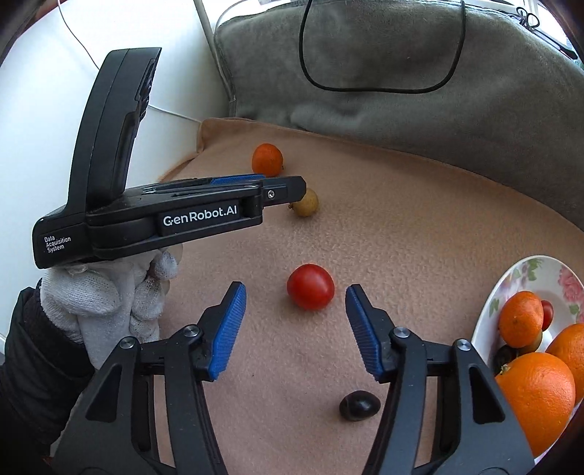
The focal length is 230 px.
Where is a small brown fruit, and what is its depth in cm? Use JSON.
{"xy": [307, 206], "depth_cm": 19.9}
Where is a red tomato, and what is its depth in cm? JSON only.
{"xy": [311, 286], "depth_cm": 14.5}
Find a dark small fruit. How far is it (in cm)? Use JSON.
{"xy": [357, 406], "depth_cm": 9.3}
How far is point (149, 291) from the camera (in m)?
0.118
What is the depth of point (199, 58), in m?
0.266
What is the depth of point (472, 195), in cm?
17.5
